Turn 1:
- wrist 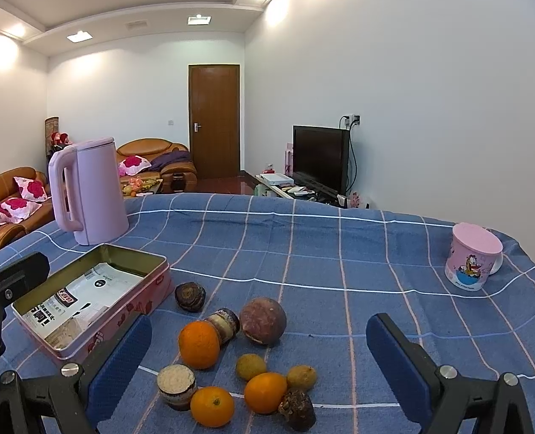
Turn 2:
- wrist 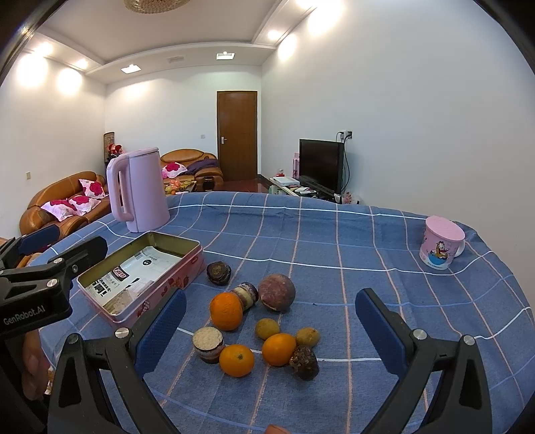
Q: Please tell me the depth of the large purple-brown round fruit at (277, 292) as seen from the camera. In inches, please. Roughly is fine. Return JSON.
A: {"answer_in": 10}
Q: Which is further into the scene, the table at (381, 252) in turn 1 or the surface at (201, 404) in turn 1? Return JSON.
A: {"answer": "table at (381, 252) in turn 1"}
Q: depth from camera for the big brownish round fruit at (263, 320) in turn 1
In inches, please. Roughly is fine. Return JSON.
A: {"answer_in": 9}
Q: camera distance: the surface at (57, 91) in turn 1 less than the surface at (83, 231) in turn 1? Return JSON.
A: {"answer": false}
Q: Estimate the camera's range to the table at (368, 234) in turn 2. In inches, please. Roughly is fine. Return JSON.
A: {"answer_in": 17}
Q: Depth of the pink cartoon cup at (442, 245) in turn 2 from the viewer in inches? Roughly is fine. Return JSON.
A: {"answer_in": 12}
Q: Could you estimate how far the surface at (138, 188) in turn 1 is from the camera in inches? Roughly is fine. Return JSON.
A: {"answer_in": 97}
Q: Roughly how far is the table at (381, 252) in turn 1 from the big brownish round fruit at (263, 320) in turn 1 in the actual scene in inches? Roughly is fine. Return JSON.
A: {"answer_in": 12}
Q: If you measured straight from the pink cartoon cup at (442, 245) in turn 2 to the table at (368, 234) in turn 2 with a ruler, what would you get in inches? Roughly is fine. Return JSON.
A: {"answer_in": 7}
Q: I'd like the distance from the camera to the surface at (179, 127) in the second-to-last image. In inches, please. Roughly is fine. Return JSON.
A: {"answer_in": 158}
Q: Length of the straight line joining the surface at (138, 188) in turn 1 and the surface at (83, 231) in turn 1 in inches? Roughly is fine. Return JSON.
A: {"answer_in": 89}
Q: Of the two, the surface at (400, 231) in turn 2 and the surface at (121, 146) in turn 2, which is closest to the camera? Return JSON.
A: {"answer": "surface at (400, 231) in turn 2"}
